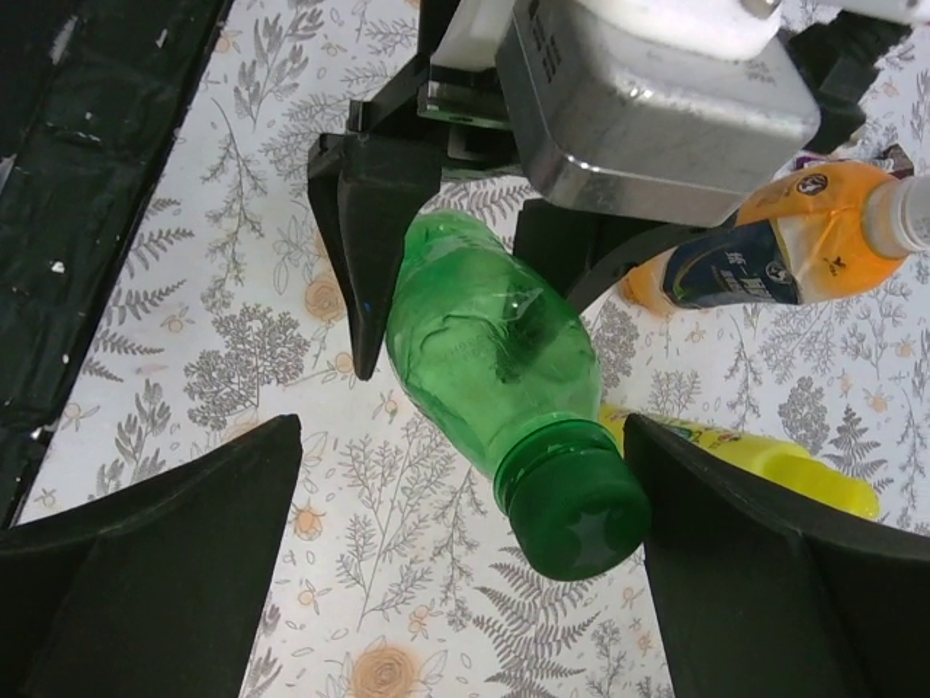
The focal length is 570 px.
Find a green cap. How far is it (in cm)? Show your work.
Location: (579, 512)
Edge pixels: (534, 433), (610, 569)
Size in pixels = sqrt((610 - 534)**2 + (569 - 433)**2) = 156 px
Physical size ~ 3.4 cm
Depth = focal length * physical size / size in pixels = 570 * 3.4 / 156 = 12.4 cm
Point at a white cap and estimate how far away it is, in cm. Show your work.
Location: (895, 218)
Edge pixels: (896, 181), (896, 258)
Size in pixels = 258 - 181 = 77 px
Physical size ~ 3.3 cm
Depth = focal length * physical size / size in pixels = 570 * 3.3 / 77 = 24.4 cm
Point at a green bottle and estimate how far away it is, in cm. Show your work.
Location: (488, 349)
Edge pixels: (450, 440), (588, 339)
Size in pixels = sqrt((588 - 450)**2 + (440 - 339)**2) = 171 px
Physical size ~ 5.1 cm
Depth = focal length * physical size / size in pixels = 570 * 5.1 / 171 = 17.0 cm
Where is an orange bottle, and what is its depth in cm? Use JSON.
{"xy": [831, 229], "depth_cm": 25.5}
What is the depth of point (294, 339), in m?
0.359
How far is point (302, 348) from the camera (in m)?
0.361
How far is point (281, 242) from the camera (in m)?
0.357
